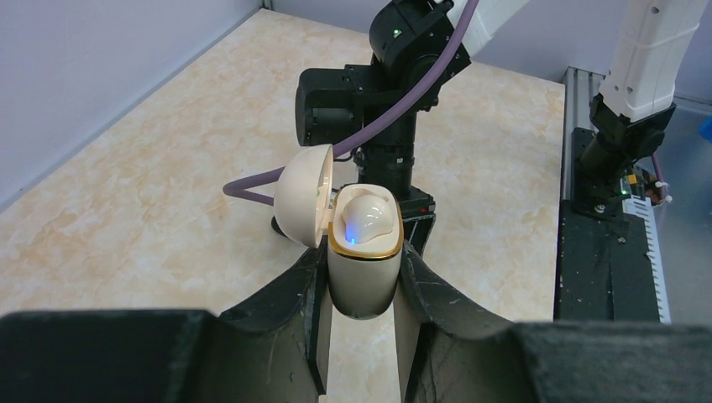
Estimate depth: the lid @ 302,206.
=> 10 cm
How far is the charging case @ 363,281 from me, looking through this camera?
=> 10 cm
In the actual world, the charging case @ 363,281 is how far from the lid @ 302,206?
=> 3 cm
